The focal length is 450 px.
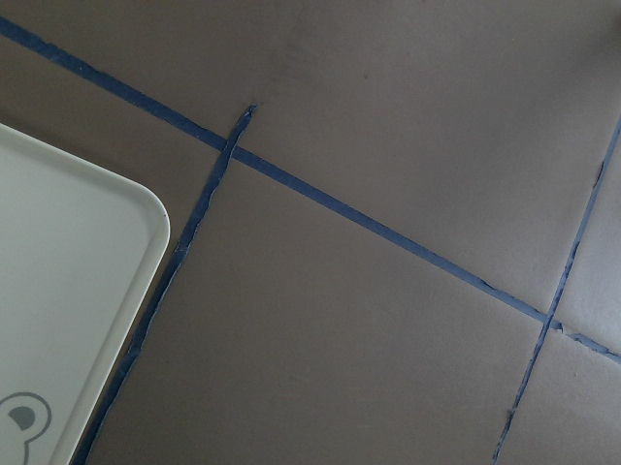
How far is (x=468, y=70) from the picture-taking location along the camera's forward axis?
0.426m

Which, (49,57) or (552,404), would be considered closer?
(49,57)

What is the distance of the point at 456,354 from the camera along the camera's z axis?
17.76 inches

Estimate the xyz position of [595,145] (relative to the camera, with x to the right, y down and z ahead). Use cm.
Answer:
(32.4, -10.2, 51.2)

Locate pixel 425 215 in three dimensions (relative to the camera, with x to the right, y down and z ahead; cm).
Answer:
(10.7, -1.8, 42.0)

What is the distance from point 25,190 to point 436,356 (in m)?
0.371

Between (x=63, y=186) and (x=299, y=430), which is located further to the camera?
(x=299, y=430)

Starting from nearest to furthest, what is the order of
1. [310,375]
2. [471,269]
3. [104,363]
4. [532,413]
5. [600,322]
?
[104,363], [310,375], [471,269], [532,413], [600,322]

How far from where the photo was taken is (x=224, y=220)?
0.343 metres

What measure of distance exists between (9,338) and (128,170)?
0.132 metres

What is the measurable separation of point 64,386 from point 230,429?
0.419ft

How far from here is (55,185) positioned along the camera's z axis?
29.1 cm

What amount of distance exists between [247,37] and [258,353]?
0.804 ft

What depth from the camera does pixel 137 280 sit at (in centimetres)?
31.5

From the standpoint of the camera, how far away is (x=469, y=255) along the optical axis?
44.7cm

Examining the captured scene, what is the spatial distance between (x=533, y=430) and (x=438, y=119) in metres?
0.367

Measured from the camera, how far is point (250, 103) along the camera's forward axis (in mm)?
343

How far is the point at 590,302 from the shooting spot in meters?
0.532

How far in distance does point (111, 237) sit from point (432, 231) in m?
0.277

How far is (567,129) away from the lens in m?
0.490

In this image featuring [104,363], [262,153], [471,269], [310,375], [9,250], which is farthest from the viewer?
[471,269]

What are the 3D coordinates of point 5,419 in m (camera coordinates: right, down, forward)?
(-0.198, 0.120, 0.291)

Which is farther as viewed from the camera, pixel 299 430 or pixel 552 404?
pixel 552 404
